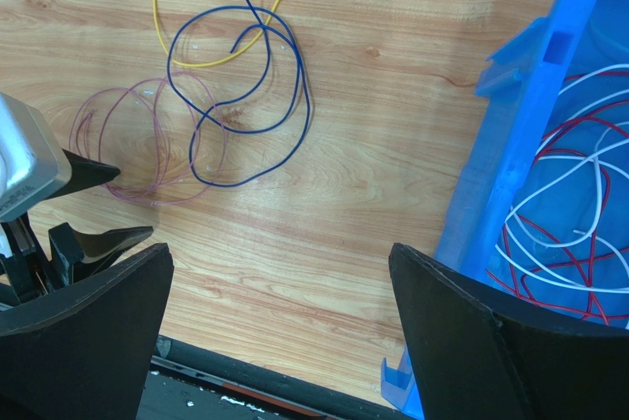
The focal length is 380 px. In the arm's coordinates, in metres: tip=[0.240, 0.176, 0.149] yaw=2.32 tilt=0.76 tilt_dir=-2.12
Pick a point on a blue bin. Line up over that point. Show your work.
Blue bin: at (595, 34)
Where the gripper would land: (328, 203)
Gap right in the picture ~ 0.155 m
Gap up in the picture ~ 0.104 m
Picture right, in the arm's axes = (cos(yaw), sin(yaw)) = (cos(2.32), sin(2.32)) = (-0.681, 0.732)
Picture up, in the arm's axes = (-sin(yaw), cos(yaw)) = (-0.732, -0.681)
Move = gap right * picture right + gap up * picture up = 0.155 * (-0.681, 0.732) + 0.104 * (-0.732, -0.681) = (-0.182, 0.043) m
New position = tip + move = (0.240, 0.176) + (-0.182, 0.043) = (0.058, 0.219) m
Distance to move = sqrt((-0.182)**2 + 0.043**2) = 0.187 m
Lined up already (within 0.02 m)? 0.187 >= 0.02, so no
